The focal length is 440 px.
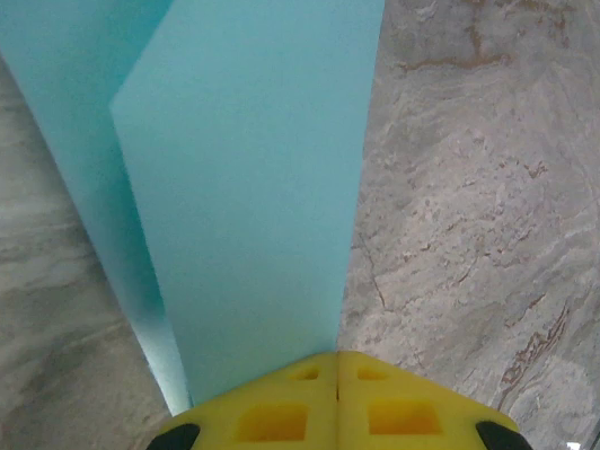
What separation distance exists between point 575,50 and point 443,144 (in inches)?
3.20

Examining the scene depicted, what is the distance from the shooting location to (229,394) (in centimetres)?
7.5

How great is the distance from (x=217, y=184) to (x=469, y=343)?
0.096 meters

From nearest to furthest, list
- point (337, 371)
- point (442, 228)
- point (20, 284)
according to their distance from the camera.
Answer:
1. point (20, 284)
2. point (337, 371)
3. point (442, 228)

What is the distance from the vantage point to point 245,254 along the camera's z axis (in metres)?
0.076

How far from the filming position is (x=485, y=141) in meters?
0.120

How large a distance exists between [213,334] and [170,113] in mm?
36

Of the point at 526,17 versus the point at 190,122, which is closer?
the point at 190,122

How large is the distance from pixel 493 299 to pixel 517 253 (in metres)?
0.018

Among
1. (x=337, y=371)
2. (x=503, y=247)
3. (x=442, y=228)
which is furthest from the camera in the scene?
(x=503, y=247)

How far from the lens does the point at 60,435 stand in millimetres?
66

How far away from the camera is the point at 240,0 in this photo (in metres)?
0.070

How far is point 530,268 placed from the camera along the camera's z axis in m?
0.147

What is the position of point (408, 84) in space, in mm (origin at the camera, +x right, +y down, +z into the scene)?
(25, -32, 98)

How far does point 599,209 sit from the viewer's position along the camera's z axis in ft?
0.586

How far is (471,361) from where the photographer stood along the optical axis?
13.2 cm

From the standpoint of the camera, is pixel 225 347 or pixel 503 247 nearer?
pixel 225 347

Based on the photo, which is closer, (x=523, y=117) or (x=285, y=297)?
(x=285, y=297)

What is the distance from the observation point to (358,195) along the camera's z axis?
0.307ft

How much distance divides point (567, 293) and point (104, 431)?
169 mm

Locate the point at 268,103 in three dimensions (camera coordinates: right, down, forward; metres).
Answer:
(-0.005, -0.021, 0.075)

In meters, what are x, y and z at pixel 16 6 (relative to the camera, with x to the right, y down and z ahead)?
(-0.034, -0.026, 0.054)
